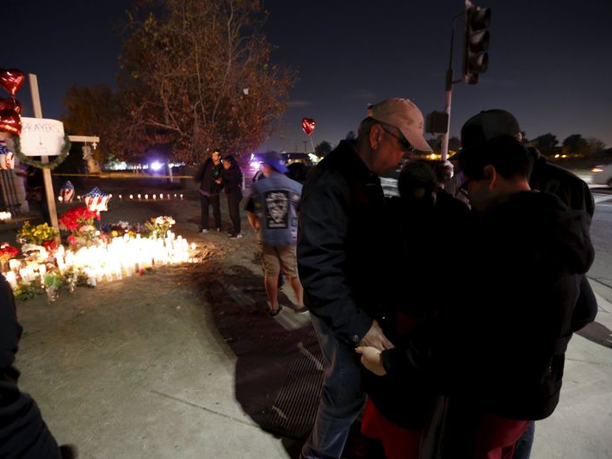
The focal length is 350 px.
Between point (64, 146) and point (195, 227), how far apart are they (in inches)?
163

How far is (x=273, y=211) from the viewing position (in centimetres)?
425

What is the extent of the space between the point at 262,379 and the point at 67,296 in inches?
143

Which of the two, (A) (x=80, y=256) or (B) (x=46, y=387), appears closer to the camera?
(B) (x=46, y=387)

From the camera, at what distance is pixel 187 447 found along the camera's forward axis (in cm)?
249

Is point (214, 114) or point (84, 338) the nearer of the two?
point (84, 338)

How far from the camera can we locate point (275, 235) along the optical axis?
4263mm

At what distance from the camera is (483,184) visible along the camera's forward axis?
1648 millimetres

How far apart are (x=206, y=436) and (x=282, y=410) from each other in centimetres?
63

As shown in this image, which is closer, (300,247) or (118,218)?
(300,247)

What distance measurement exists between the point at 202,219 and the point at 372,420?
7972 mm

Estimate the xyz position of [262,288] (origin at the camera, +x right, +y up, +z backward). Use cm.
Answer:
(-70, -95, -562)

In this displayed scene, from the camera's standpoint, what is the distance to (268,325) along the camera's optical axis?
14.2 ft

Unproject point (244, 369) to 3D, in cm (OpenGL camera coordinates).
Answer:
(-61, -138, -343)

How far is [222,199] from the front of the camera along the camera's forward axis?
15.9 meters

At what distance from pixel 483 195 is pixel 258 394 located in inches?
97.4

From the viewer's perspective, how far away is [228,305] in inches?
194

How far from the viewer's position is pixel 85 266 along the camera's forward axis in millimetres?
5720

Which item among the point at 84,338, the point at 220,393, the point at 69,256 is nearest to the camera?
the point at 220,393

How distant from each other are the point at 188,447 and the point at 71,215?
556 cm

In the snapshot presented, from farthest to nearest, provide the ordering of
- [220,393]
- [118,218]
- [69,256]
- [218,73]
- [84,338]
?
1. [218,73]
2. [118,218]
3. [69,256]
4. [84,338]
5. [220,393]

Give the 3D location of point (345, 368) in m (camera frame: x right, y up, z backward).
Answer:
(0.23, -0.79, -1.99)

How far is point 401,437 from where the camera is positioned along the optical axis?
5.90 feet
